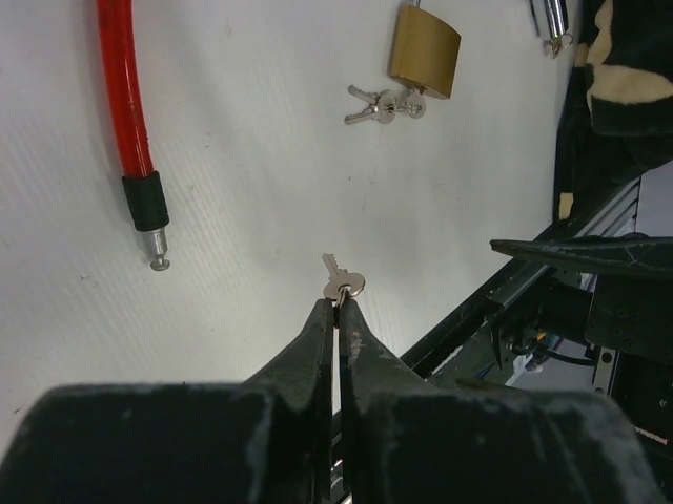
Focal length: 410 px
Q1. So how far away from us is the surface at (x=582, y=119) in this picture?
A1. around 43.0 centimeters

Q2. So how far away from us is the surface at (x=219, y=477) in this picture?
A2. around 3.0 centimeters

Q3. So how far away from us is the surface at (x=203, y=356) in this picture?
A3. around 24.1 centimeters

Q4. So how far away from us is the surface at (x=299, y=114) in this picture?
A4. around 24.2 centimeters

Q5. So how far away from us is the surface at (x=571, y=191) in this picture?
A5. around 47.5 centimeters

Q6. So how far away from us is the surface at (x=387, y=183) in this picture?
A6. around 30.1 centimeters

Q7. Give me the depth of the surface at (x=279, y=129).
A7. around 23.7 centimeters

